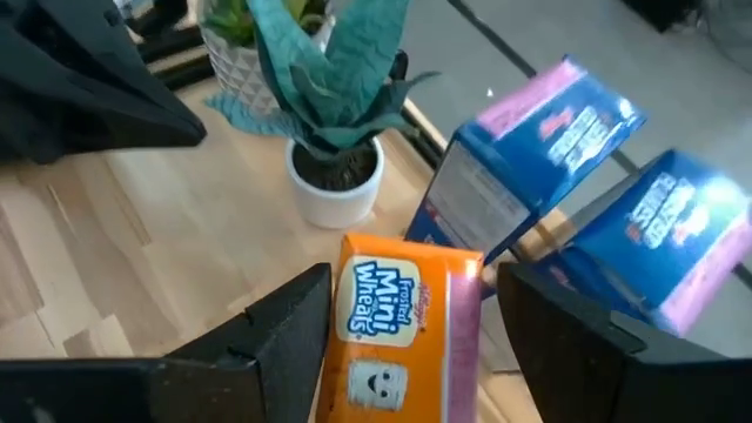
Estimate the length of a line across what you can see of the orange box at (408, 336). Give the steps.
True size: about 3.6 cm
Edges: (331, 327), (476, 345)
Size in pixels = sqrt((476 - 331)^2 + (345 - 327)^2) = 146 px
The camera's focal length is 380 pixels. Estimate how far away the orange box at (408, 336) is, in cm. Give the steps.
Depth = focal length * true size / size in pixels = 380 * 3.6 / 146 = 9.4 cm
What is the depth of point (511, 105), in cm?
13.7
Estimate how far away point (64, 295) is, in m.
0.353
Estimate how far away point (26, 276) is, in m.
0.355
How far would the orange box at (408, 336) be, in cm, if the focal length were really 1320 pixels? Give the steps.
Depth = focal length * true size / size in pixels = 1320 * 3.6 / 146 = 32.5 cm
